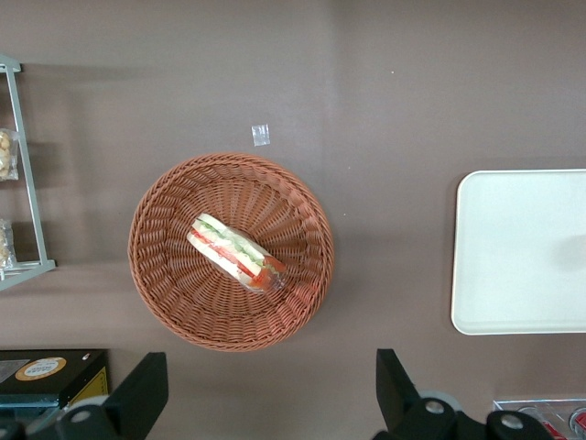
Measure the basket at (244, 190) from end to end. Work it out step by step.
Real span ≈ 29.4 cm
Opposite edges: (128, 252), (332, 252)
Span in pixels = 332 - 128 = 204 px
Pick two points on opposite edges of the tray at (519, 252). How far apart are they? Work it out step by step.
Real span ≈ 26.5 cm
Opposite edges: (518, 170), (518, 333)
Span in pixels = 333 - 170 = 163 px
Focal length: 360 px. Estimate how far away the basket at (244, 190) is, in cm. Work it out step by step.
Depth = focal length * real span / span in pixels = 360 * 29.4 / 204 = 51.9 cm
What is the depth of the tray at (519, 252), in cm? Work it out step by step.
Depth = focal length * real span / span in pixels = 360 * 26.5 / 163 = 58.5 cm
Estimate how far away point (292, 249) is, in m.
0.552
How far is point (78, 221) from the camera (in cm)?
56.2
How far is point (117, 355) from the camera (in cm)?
59.5
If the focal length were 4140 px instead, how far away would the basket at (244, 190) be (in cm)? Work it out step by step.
Depth = focal length * real span / span in pixels = 4140 * 29.4 / 204 = 596.6 cm
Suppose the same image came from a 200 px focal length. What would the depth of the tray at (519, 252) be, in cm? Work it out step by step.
Depth = focal length * real span / span in pixels = 200 * 26.5 / 163 = 32.5 cm
